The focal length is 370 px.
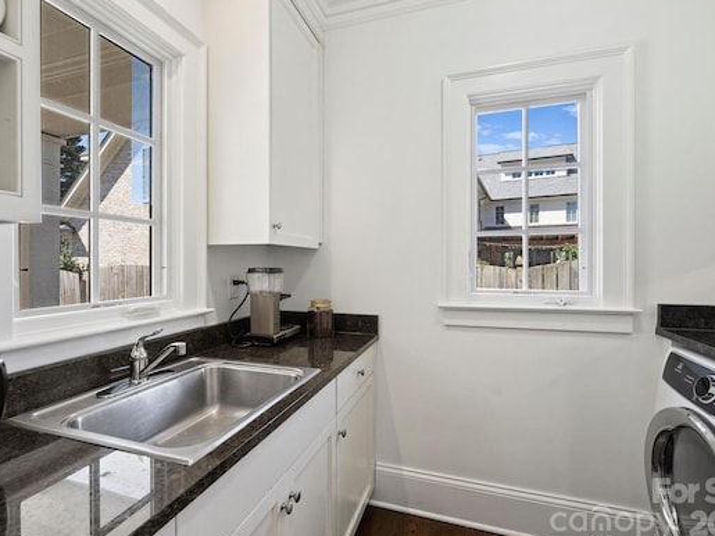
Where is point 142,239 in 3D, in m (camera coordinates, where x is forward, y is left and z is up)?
(1.49, 0.88, 0.12)

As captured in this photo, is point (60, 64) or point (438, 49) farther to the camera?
point (438, 49)

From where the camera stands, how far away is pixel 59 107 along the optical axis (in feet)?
3.83

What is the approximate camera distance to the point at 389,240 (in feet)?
6.39

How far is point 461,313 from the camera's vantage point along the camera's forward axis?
6.04ft

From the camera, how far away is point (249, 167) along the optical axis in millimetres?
1573

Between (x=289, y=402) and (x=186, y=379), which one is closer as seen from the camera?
(x=289, y=402)

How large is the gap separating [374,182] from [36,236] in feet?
4.65

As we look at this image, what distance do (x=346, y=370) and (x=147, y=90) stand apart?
1.41 m

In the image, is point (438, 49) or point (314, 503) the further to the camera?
point (438, 49)

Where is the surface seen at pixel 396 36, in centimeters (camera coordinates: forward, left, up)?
(192, -20, 121)

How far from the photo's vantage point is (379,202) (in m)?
1.96

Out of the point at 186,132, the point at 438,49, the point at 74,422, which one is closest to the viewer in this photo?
the point at 74,422

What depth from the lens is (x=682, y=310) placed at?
5.17 feet

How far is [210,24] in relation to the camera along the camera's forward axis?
1599 millimetres

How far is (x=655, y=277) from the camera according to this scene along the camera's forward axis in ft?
5.28

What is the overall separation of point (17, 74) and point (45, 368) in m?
0.76

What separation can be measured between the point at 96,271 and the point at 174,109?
2.44ft

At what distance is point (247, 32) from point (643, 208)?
6.09ft

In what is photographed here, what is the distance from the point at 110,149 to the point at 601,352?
2.20 metres

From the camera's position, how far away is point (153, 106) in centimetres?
152

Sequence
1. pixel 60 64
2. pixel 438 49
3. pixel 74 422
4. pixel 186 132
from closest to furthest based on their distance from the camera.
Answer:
pixel 74 422 → pixel 60 64 → pixel 186 132 → pixel 438 49

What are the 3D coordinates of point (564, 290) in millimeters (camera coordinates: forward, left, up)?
(1808, -1000, -110)
